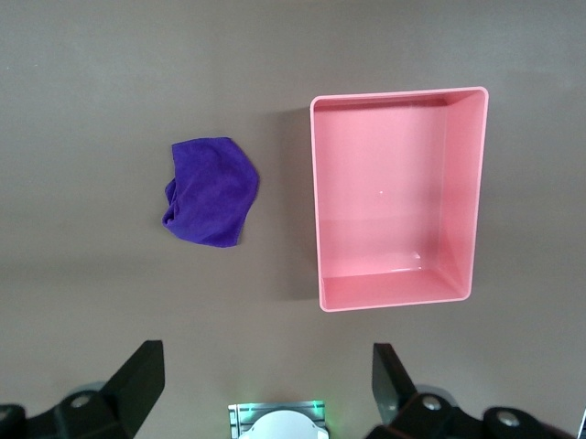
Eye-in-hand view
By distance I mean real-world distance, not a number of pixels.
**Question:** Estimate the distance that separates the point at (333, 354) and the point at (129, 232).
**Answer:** 440 millimeters

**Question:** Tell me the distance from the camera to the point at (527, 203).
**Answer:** 619 millimeters

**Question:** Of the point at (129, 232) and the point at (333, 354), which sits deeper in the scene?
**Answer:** The point at (333, 354)

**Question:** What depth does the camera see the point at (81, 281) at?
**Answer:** 621 millimeters

